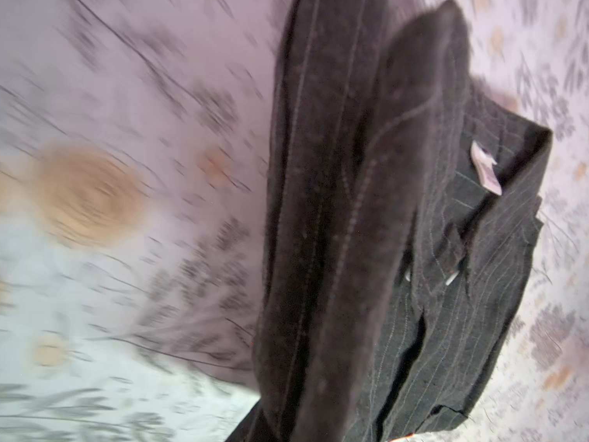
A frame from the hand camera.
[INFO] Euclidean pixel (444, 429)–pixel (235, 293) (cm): 29
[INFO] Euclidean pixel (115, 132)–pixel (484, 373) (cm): 37
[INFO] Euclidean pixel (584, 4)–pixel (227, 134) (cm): 27
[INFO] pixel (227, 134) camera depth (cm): 12
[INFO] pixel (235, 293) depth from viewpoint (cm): 14
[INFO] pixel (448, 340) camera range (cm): 22
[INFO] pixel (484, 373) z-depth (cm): 27
